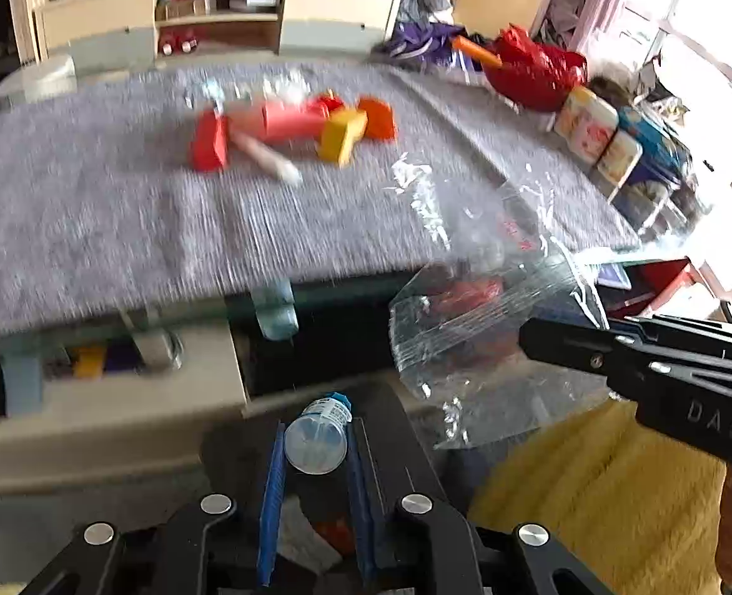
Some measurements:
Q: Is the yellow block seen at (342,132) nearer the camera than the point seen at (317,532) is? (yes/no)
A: Yes.
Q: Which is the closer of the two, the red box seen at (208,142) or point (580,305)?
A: point (580,305)
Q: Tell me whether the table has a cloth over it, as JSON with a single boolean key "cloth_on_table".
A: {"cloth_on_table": true}
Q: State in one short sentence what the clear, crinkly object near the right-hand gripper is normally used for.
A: It is a plastic bag, normally used for holding or packaging things.
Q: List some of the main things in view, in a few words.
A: Grey cloth, colourful blocks, clear plastic bag, small bottle, gripper
